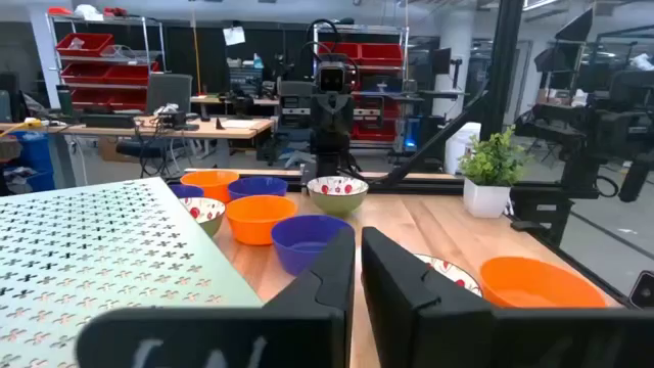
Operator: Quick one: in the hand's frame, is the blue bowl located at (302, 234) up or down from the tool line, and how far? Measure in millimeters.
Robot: Down: 190 mm
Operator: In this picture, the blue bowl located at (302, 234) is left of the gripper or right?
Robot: Left
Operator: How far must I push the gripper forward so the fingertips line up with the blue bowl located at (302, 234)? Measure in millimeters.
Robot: 366 mm
